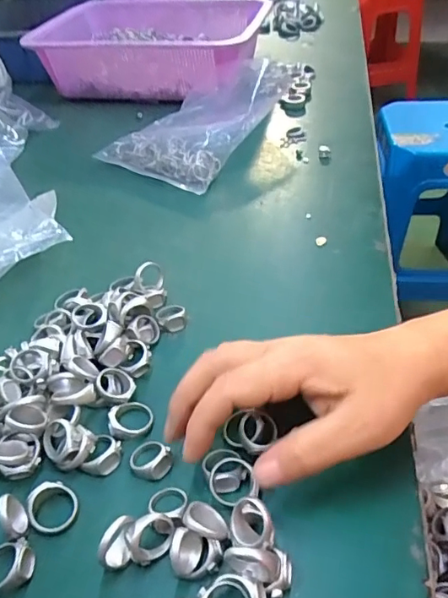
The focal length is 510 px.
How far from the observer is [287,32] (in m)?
0.91

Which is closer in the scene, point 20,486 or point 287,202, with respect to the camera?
point 20,486

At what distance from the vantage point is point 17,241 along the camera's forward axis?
402mm

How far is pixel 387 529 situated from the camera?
0.25 m

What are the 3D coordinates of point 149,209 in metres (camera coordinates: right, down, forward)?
(-0.073, -0.087, 0.512)

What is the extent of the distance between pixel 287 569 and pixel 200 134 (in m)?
0.45

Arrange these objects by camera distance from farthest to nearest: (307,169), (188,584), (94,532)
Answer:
(307,169) → (94,532) → (188,584)

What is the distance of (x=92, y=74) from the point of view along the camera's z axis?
71.2 cm

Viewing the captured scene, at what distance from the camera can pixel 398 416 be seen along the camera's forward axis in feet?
0.80

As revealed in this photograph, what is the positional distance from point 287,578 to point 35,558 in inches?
4.86

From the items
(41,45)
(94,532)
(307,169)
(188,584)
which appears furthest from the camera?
(41,45)

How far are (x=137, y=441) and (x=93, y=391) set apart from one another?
0.138ft

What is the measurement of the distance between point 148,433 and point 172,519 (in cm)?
6.3

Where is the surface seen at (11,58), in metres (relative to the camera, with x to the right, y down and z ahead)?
(-0.318, -0.358, 0.787)

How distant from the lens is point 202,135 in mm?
559

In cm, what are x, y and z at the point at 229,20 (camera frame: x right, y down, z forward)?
(1.0, -43.7, 82.6)

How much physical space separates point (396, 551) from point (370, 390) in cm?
7.9

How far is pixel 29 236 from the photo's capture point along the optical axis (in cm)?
41.0

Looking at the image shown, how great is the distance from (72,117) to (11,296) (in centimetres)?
38.5

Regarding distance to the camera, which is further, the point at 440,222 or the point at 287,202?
the point at 440,222

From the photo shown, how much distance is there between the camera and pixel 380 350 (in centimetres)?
26.3

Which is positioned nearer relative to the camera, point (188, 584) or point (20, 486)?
point (188, 584)

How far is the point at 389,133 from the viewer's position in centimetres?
115.0
